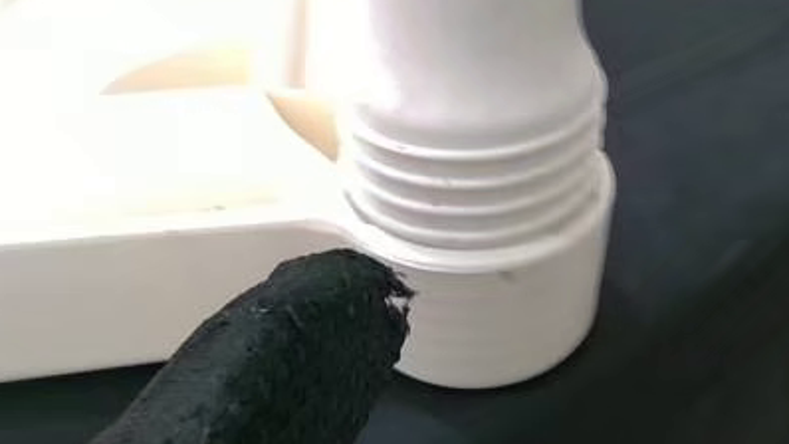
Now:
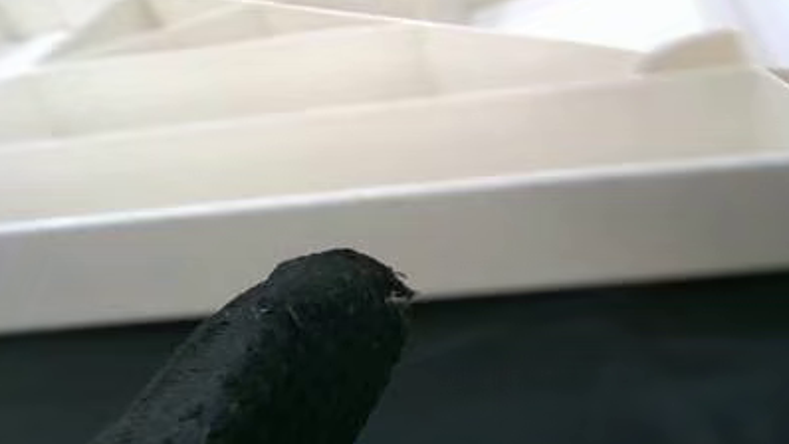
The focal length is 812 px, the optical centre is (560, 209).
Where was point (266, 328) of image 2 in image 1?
on the gripper
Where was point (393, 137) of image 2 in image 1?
out of view
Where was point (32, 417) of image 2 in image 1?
out of view
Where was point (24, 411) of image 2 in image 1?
out of view
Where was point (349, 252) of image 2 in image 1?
on the gripper
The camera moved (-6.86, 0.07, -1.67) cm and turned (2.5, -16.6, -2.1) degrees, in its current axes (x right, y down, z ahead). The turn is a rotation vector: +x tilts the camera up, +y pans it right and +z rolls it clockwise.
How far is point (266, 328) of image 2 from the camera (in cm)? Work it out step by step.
Match in image 1: it moves with the camera, so can't triangulate
Depth ≈ 7.4 cm
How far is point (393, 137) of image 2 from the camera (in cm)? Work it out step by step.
Match in image 1: out of view, so can't triangulate
Depth ≈ 18.7 cm
